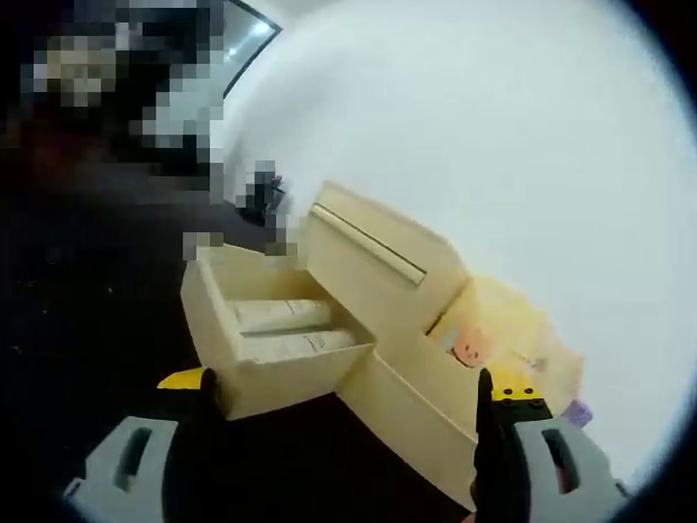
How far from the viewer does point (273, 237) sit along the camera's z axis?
1.705ft

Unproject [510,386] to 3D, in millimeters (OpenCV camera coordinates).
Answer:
(71, 55, 76)

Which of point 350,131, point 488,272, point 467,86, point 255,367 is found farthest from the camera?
point 350,131

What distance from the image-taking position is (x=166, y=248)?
0.211 m

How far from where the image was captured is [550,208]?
25.6cm

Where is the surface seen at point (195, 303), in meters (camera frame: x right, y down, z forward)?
(-0.093, 0.026, 0.122)

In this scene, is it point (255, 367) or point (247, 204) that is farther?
point (247, 204)

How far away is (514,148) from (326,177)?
0.417 m

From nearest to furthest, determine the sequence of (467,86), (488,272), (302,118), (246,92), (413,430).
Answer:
1. (413,430)
2. (488,272)
3. (467,86)
4. (302,118)
5. (246,92)

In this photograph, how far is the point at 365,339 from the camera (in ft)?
0.558

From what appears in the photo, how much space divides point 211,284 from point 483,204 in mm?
371

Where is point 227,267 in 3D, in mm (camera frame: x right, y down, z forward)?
(-100, 5, 178)

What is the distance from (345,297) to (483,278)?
0.170 meters

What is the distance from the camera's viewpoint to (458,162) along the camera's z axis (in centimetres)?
36.0

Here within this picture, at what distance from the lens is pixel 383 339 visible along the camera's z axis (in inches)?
6.38

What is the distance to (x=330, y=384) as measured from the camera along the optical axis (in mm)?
156

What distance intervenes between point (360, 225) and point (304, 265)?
0.228 ft

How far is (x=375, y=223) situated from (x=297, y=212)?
1.420 ft

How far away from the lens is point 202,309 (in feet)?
0.373

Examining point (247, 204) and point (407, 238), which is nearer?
point (407, 238)

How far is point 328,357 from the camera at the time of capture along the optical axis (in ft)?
0.423

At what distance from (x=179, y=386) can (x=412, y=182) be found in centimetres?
43.4

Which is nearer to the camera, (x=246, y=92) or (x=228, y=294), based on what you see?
(x=228, y=294)
